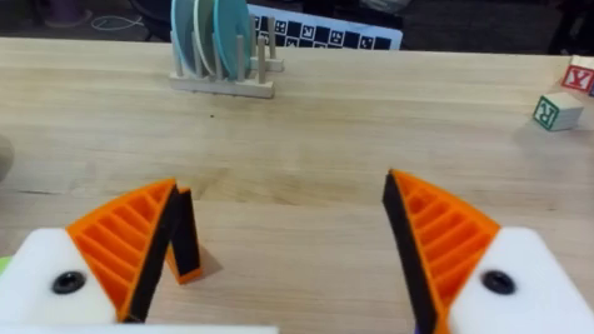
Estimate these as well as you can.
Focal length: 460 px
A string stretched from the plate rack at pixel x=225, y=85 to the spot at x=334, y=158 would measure 16.7 centimeters.
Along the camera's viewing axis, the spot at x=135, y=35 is 275.4 centimeters out.
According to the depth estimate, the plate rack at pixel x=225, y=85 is 53.3 centimeters from the camera.
